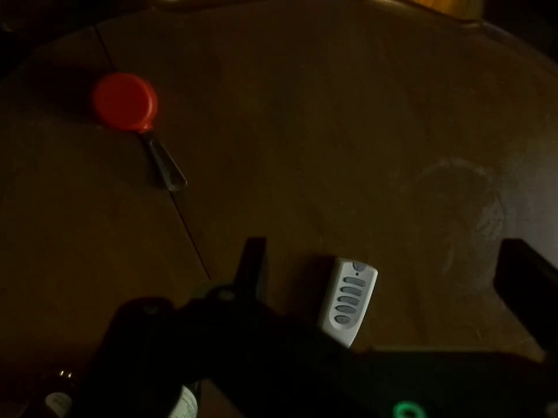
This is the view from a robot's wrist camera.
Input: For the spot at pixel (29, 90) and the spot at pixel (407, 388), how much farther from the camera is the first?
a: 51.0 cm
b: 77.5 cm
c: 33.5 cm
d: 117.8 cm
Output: c
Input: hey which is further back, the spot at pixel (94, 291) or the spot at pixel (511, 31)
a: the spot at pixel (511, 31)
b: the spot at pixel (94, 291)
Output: a
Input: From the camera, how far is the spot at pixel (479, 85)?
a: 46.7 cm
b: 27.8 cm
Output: a
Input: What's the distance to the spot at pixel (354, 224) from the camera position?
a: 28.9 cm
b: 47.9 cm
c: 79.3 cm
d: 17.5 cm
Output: b
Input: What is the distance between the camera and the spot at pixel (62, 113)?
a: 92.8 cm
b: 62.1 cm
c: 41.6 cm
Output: c
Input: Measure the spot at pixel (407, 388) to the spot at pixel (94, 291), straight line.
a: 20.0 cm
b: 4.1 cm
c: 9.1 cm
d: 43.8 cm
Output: d
